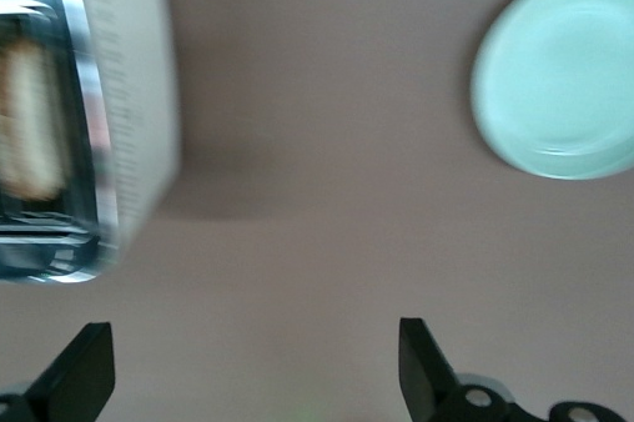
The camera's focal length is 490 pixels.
Annotating this image, I draw a line starting at the toaster and ending at the gripper. Does it head left or right? right
For someone being photographed and looking back at this camera, is the mint-green plate at <578, 75> on their right or left? left
Which way does the toaster travel if it's shoved outward, away from the photo's middle, right or left? left
